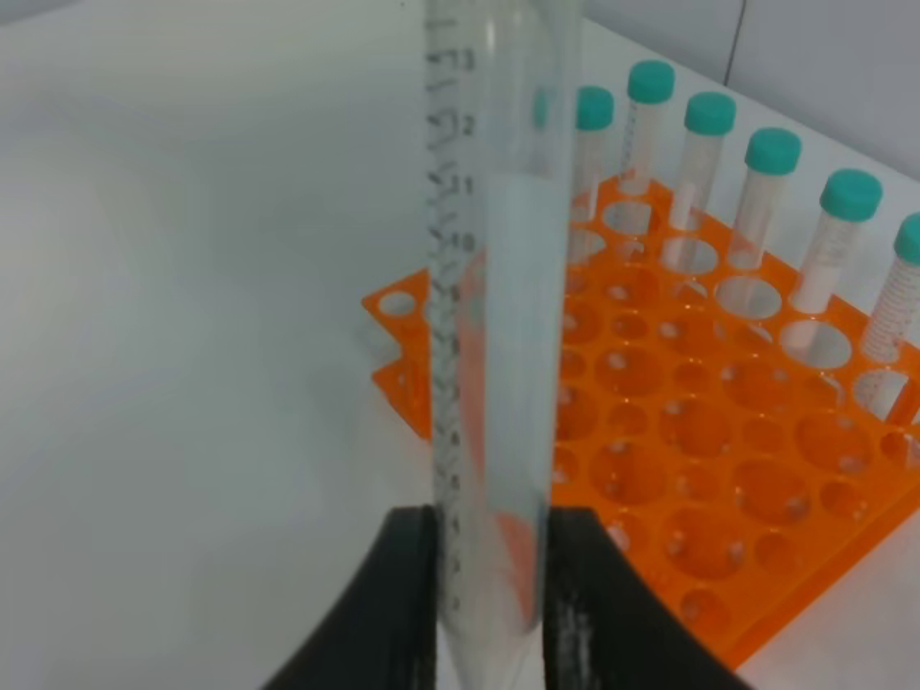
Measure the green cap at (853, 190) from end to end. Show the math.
True size ≈ 2.1 cm
Edges: (842, 218), (861, 172)
Size in pixels = √((861 − 842)² + (218 − 172)²) = 50 px
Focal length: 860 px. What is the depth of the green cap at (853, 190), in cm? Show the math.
Distance from the camera = focal length × true size / size in pixels = 860 × 2.1 / 50 = 36.1 cm
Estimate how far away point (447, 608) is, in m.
0.117
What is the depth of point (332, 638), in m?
0.085
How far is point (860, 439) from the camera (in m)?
0.342
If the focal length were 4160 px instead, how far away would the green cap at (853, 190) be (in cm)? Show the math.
Distance from the camera = focal length × true size / size in pixels = 4160 × 2.1 / 50 = 174.7 cm
